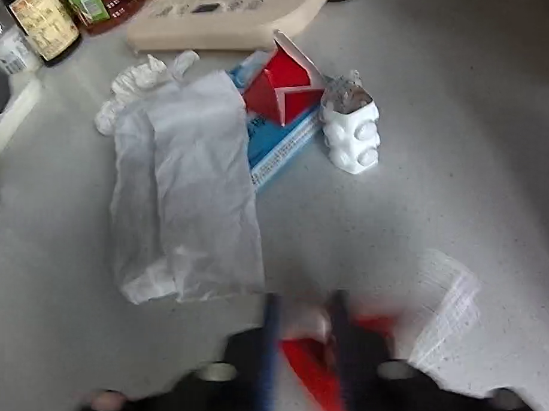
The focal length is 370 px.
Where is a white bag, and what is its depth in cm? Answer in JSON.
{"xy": [188, 204], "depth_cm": 14.7}
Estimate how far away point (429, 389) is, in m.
0.07
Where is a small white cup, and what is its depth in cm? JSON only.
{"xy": [353, 136], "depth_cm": 15.2}
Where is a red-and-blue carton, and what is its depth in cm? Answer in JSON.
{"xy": [284, 97], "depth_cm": 17.3}
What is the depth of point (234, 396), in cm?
6.9
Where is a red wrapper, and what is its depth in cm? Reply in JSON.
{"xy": [311, 360], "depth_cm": 10.8}
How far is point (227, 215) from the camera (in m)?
0.14
